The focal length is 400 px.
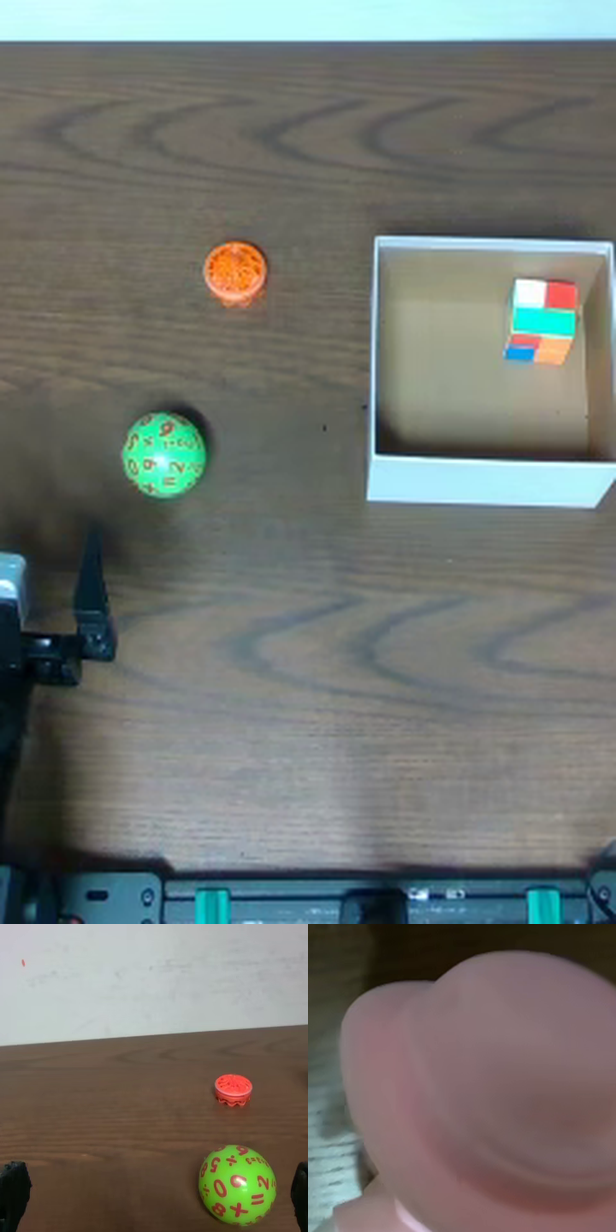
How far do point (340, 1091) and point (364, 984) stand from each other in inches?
1.21

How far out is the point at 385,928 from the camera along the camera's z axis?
0.092 metres

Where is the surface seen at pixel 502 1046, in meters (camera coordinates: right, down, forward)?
(0.007, -0.006, 0.080)

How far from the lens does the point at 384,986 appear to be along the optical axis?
94mm

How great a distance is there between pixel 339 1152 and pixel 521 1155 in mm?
61

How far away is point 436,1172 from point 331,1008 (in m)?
0.050

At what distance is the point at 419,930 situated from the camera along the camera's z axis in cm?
9.4

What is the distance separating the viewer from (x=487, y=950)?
99 millimetres

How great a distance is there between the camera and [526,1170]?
0.078 metres

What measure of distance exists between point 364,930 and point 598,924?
5.5cm

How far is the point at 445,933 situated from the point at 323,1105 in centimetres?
5.6

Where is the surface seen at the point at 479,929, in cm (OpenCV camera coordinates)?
(0.4, -3.5, 9.7)

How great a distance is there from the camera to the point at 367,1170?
119 mm

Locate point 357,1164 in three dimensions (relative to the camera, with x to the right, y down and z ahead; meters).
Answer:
(-0.032, 0.027, 0.118)

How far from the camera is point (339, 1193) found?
0.397 ft

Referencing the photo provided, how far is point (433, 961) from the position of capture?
0.098 metres

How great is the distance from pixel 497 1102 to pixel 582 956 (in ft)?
0.160

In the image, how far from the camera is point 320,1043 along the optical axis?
3.93 inches
